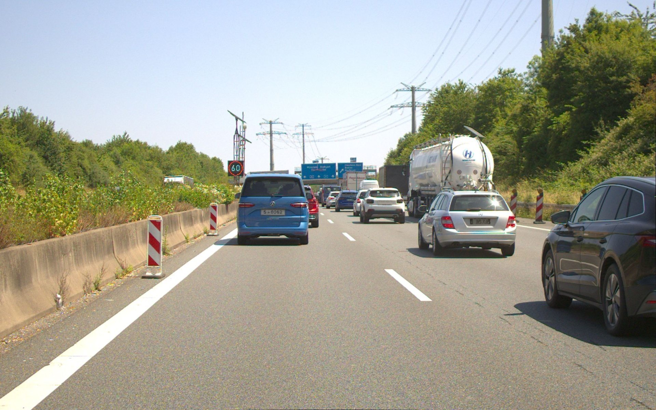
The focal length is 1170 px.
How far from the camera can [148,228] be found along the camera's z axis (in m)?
23.2

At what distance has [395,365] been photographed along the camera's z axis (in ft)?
32.5

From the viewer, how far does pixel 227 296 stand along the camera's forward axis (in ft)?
52.8

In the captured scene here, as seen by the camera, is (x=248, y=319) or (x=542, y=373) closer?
(x=542, y=373)

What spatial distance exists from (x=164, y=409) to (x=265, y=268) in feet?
43.7

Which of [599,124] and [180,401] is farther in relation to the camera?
[599,124]

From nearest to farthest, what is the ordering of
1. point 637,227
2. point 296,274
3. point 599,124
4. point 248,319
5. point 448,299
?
point 637,227
point 248,319
point 448,299
point 296,274
point 599,124

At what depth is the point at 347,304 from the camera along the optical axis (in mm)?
14910

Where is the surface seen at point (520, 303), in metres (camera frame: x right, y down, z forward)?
(2.53, 1.32, 15.19)

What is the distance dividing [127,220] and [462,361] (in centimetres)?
1200

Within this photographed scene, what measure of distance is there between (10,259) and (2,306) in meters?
0.76

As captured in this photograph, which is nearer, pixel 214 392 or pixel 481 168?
pixel 214 392

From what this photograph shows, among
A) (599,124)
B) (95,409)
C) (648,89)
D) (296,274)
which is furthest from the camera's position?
(599,124)

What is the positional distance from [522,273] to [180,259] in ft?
24.1

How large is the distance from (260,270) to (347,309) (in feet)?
20.8

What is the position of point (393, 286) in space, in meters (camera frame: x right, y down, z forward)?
(1.02, 1.28, 17.59)

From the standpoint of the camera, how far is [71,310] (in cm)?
1410

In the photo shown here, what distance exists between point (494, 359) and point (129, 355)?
3251mm

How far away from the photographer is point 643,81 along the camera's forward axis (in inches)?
2531

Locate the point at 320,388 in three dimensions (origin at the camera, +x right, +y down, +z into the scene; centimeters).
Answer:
(-4, 140, 876)

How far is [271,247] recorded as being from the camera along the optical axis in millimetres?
28527

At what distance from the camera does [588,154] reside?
7737 centimetres

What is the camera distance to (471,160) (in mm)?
50110
